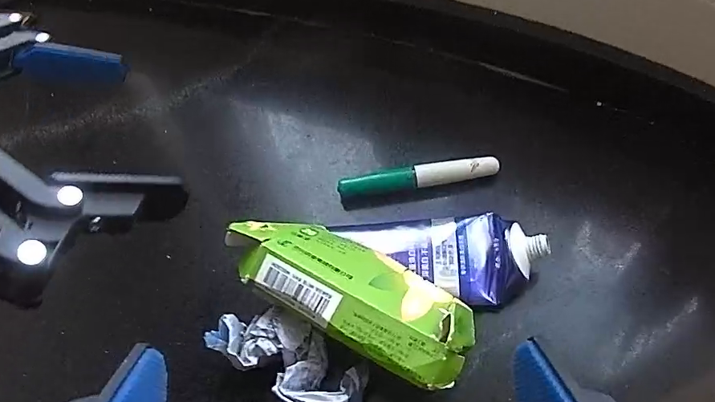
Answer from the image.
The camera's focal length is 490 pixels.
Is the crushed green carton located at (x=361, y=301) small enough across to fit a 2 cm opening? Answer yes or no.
no

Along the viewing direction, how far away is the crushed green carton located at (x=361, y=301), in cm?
approximately 21 cm

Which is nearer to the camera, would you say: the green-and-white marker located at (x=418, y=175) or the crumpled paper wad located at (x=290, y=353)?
the crumpled paper wad

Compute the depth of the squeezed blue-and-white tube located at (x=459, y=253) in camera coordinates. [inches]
approximately 10 in

